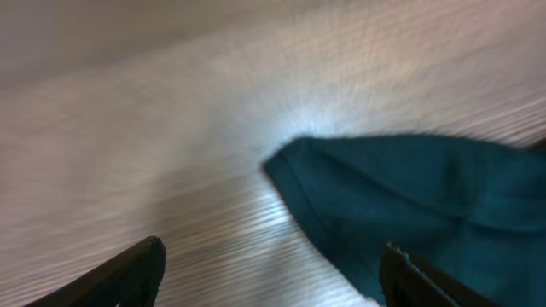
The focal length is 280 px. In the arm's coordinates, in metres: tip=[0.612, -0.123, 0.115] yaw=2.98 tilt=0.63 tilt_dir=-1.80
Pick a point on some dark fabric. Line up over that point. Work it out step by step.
Dark fabric: pixel (440, 195)
Where the gripper would land: (264, 225)
Offset right in the picture ~ 0.137 m
Offset up in the picture ~ 0.023 m
Picture right, in the arm's axes = (cos(yaw), sin(yaw)) = (cos(2.98), sin(2.98)) = (-0.987, 0.161)
Picture up, in the arm's axes = (-sin(yaw), cos(yaw)) = (-0.161, -0.987)
Move = offset right * picture right + offset up * picture up = 0.137 * (-0.987, 0.161) + 0.023 * (-0.161, -0.987) = (-0.139, -0.001) m
New position = tip + move = (0.612, -0.123) + (-0.139, -0.001) = (0.473, -0.124) m
Length of the move = sqrt((-0.139)**2 + (-0.001)**2) = 0.139 m
Lined up already (within 0.02 m)? 0.139 >= 0.02, so no
